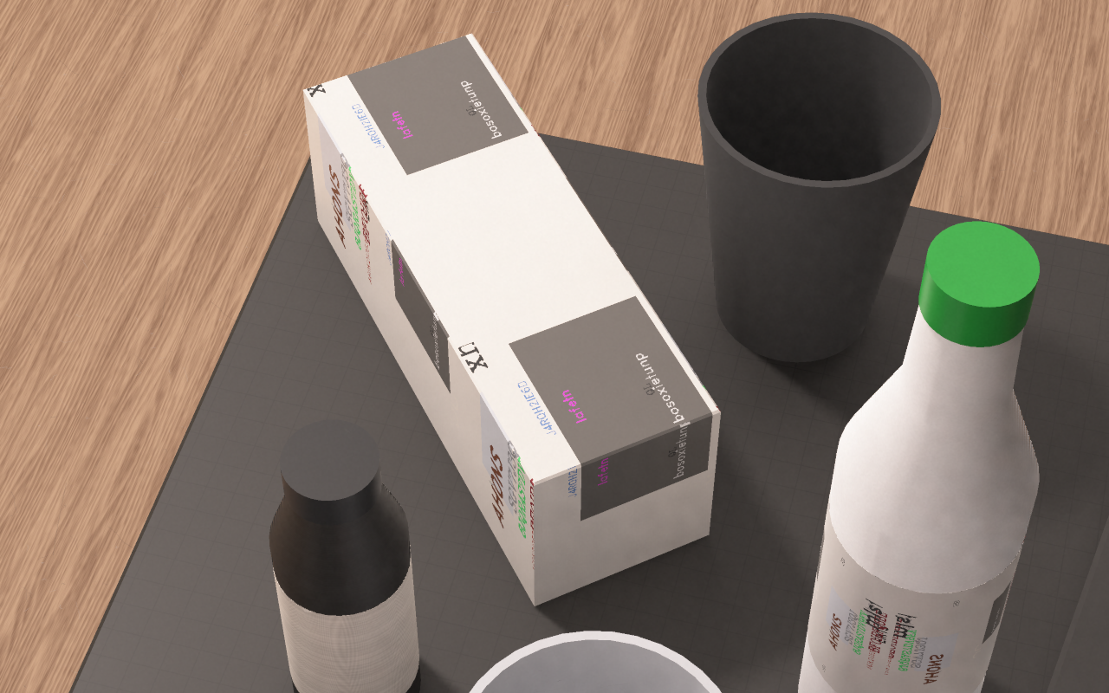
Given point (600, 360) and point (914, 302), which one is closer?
point (600, 360)

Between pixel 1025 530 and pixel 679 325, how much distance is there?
0.236 m

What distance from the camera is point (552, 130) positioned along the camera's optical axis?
1.901 m

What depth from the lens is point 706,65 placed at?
33.14 inches

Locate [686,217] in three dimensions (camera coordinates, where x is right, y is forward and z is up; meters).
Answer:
(0.053, 0.948, 0.051)

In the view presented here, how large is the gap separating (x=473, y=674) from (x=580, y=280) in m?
0.142

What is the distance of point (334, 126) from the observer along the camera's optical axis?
0.875 metres

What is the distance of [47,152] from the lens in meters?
1.884

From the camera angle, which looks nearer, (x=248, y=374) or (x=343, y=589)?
(x=343, y=589)

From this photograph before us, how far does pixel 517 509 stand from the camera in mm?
807

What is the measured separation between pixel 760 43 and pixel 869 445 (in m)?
0.222

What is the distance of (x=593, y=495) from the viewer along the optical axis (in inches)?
31.39

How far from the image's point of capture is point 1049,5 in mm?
1992

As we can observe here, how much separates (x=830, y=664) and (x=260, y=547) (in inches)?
8.48

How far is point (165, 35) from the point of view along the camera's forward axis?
196.7 cm

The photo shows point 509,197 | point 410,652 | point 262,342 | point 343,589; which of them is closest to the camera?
point 343,589

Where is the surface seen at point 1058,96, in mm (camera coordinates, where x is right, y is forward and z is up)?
(410, 1926, 203)
